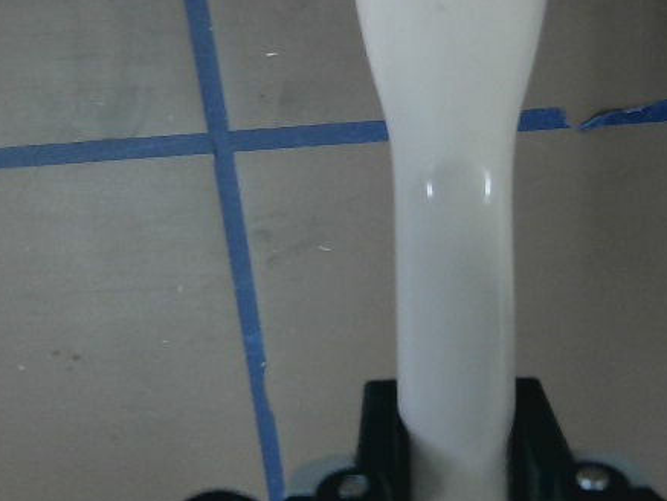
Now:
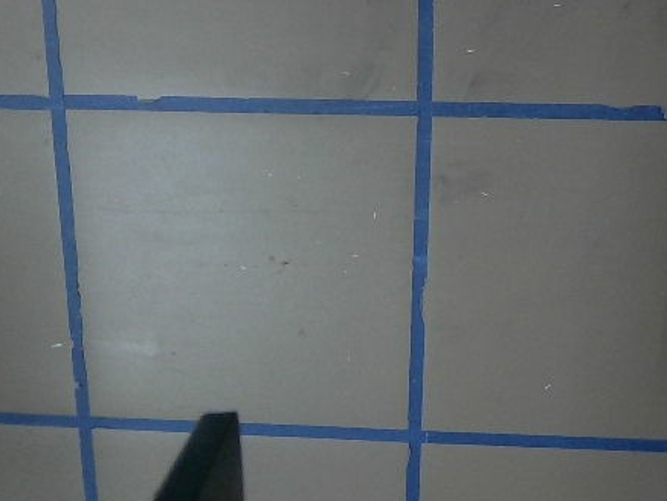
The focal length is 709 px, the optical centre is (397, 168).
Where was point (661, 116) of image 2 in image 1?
[561, 122]
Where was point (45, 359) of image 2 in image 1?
out of view
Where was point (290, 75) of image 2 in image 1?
[21, 113]
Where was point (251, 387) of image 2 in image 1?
out of view
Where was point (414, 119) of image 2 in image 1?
[209, 158]
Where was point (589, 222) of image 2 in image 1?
hidden
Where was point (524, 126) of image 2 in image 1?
[365, 153]
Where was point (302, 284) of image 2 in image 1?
[104, 382]
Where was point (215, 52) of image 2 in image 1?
out of view
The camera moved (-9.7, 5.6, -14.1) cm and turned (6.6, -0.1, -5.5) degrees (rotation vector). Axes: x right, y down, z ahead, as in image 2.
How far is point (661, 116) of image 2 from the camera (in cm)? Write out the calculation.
Same point in image 1: (561, 122)
Lens distortion: small
With the camera's turn undone = (561, 122) rotated by (-6.6, 0.1, 5.5) degrees = (562, 220)
Parallax in y = 220 - 116 = 104 px
Pixels from centre = 220 - 168 = 52 px
Depth = (focal length * move down - pixels from centre * move ahead) / parallax = (709 * 5.6 - 52 * (-14.1)) / 104 = (3970.4 - (-733.2)) / 104 = 4703.6 / 104 = 45.2 cm
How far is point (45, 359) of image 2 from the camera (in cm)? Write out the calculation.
Same point in image 1: out of view, so can't triangulate
Estimated depth ~ 51.5 cm
